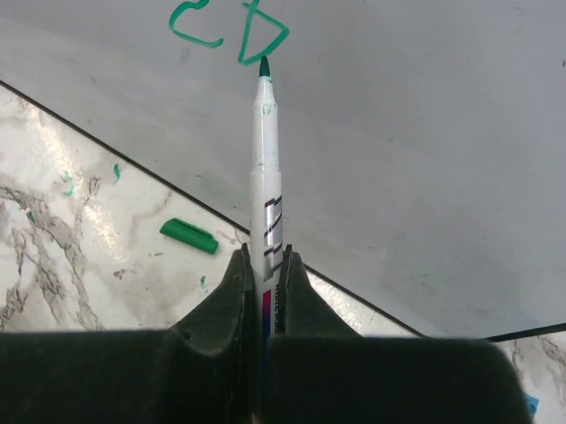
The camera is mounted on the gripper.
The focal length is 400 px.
<question>Give the depth of point (88, 112) relative to the camera.
A: 12.7 centimetres
B: 27.2 centimetres</question>
<answer>B</answer>
<question>Need the farther of point (463, 77) and point (181, 60) from the camera.
A: point (463, 77)
B: point (181, 60)</question>
<answer>B</answer>
<question>the depth at point (123, 207)?
A: 29.6 centimetres
B: 13.6 centimetres
C: 9.2 centimetres
D: 20.1 centimetres</question>
<answer>A</answer>
<question>Tell me how far into the scene point (489, 23) sits, measured from the camera.
A: 11.3 centimetres
B: 29.9 centimetres
C: 6.9 centimetres
D: 18.3 centimetres</question>
<answer>A</answer>
<question>Let me check the distance from point (463, 77) to point (224, 20).
A: 9.3 centimetres
B: 15.6 centimetres</question>
<answer>A</answer>
<question>Point (224, 20) or point (183, 82), which one's closer?
A: point (183, 82)
B: point (224, 20)</question>
<answer>B</answer>
<question>how far away is point (181, 60) from point (489, 23)
A: 7.9 centimetres
B: 4.7 centimetres
C: 22.2 centimetres
D: 13.2 centimetres</question>
<answer>D</answer>
<question>What distance is there between point (88, 112) and point (123, 207)?
A: 4.1 centimetres
B: 7.1 centimetres</question>
<answer>B</answer>
